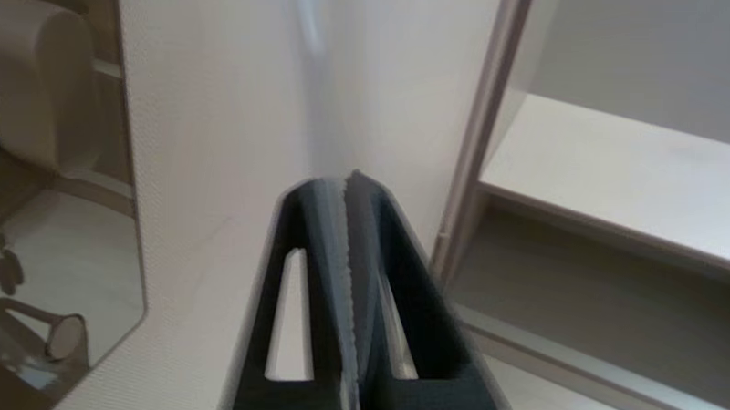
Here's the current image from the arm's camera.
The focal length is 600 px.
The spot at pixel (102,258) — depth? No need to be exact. 20 cm
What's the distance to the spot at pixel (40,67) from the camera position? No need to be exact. 13 cm
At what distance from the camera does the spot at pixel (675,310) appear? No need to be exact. 144 cm
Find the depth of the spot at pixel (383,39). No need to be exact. 46 cm
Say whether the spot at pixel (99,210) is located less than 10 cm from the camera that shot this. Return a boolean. false
